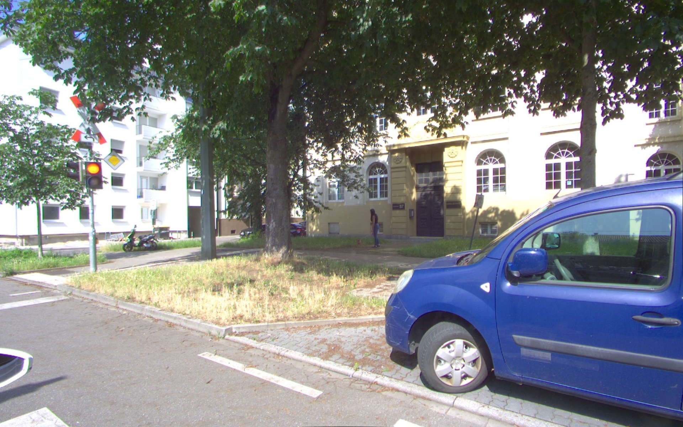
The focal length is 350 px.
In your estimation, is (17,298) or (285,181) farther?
(285,181)

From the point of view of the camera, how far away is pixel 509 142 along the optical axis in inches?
698

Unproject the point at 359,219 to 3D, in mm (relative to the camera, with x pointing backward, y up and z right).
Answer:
(-22714, 25, 1119)

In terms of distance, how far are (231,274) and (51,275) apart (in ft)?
18.3

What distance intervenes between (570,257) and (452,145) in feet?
57.3

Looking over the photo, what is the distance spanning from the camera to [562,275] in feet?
8.71

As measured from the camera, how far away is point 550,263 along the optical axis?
2.52 m

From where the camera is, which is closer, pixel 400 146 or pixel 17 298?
pixel 17 298

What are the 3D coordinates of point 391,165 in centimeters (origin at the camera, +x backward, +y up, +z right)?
(-2123, 318, 300)

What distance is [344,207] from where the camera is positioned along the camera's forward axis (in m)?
23.4

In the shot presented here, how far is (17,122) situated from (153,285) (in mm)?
10136

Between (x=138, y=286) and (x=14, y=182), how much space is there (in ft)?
37.9

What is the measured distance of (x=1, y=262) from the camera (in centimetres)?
1153

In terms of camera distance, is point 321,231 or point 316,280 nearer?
point 316,280

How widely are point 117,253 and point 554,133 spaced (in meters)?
21.5

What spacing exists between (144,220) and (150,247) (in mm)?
16574

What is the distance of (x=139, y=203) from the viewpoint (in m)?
32.2

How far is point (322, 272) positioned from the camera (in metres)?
8.41

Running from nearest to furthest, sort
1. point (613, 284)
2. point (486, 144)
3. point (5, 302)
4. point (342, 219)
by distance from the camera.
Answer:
point (613, 284)
point (5, 302)
point (486, 144)
point (342, 219)

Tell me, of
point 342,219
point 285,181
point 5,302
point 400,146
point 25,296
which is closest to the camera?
point 5,302

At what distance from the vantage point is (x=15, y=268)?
10.5m

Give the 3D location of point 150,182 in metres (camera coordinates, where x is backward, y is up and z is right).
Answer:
(-33.41, 3.46, -18.32)

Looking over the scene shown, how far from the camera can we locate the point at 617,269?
3.56 m
